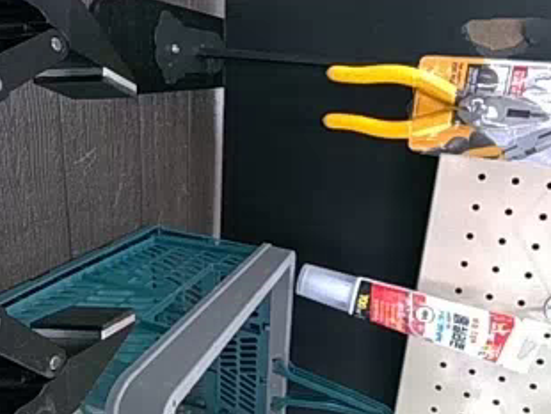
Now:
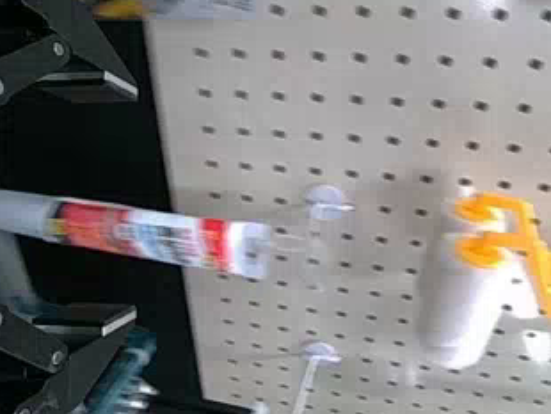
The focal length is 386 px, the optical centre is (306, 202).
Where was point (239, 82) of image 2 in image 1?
[509, 202]
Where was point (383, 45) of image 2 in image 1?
out of view
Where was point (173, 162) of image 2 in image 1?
[428, 257]
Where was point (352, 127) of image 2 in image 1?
out of view
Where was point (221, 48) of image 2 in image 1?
[500, 176]
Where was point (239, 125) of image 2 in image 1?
[499, 235]
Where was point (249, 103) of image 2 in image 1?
[514, 219]
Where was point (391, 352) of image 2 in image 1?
out of view
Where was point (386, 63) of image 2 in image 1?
out of view
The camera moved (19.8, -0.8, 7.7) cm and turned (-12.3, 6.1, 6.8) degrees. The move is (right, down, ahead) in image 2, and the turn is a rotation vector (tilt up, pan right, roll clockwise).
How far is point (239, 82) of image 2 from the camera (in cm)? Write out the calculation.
In image 1: (509, 202)
Lens distortion: small
Without the rotation = (509, 202) rotated by (12.3, -6.1, -6.8) degrees = (458, 99)
Disparity in x = 458 - 239 = 219 px
Pixels from centre = 458 - 306 = 152 px
Depth = (focal length * move right - pixels from centre * move ahead) / disparity = (386 * 19.8 - 152 * 7.7) / 219 = (7642.8 - 1170.4) / 219 = 6472.4 / 219 = 29.6 cm
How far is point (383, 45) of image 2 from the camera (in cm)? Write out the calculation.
In image 1: out of view, so can't triangulate
Depth ≈ 26.7 cm
